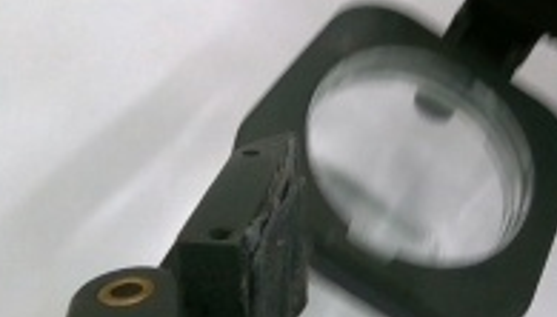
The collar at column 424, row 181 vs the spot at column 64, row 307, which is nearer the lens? the spot at column 64, row 307
